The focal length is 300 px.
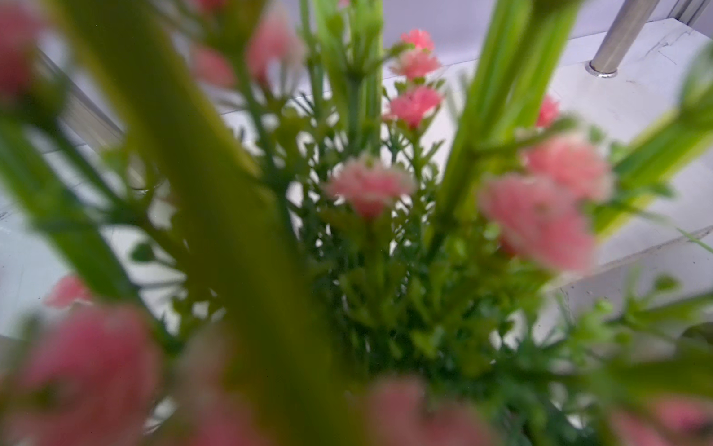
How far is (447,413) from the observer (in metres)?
0.04

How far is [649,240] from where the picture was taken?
0.20m

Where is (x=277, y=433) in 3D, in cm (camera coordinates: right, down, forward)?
(-0.9, 2.2, 3.6)

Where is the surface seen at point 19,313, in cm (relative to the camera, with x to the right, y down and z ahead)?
(-29.9, 7.5, 28.3)

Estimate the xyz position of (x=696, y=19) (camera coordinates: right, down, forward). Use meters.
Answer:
(0.601, -0.337, 0.501)

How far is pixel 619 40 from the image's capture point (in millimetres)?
280

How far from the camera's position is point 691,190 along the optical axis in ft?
0.73

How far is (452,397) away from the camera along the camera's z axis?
5.5 centimetres

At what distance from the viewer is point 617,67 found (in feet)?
0.98

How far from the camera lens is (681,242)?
209mm

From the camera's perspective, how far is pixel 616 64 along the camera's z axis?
297 mm

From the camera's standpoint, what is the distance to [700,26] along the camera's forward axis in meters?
0.50
